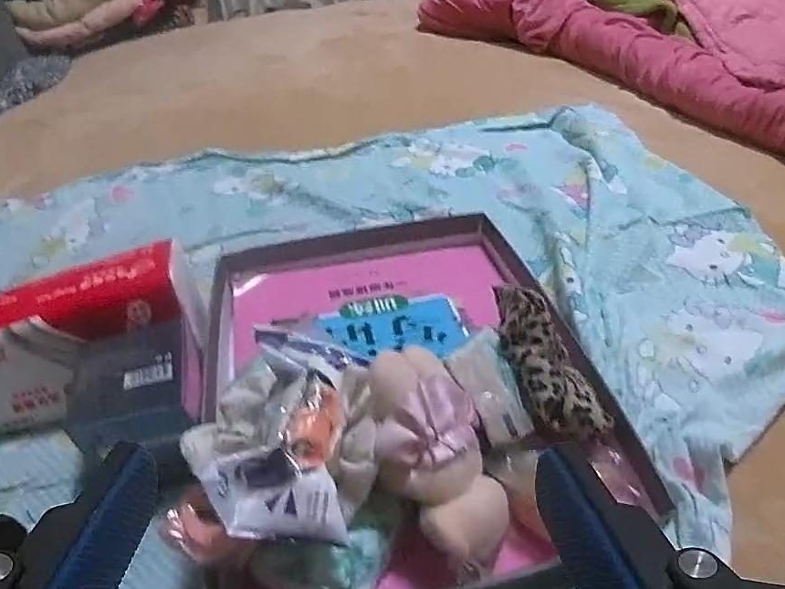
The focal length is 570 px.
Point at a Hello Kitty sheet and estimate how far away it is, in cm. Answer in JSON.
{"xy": [678, 295], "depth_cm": 38.7}
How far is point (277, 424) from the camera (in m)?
0.235
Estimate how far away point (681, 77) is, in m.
0.675
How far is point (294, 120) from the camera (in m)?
0.792
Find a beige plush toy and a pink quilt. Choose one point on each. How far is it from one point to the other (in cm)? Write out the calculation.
Beige plush toy: at (430, 456), depth ~ 23.5 cm
Pink quilt: at (764, 60), depth ~ 61.1 cm
Gap across the image ~ 70.8 cm
Depth gap = 61.1 - 23.5 = 37.6 cm
Total distance = sqrt(gap across the image**2 + depth gap**2) = sqrt(70.8**2 + 37.6**2) = 80.2 cm
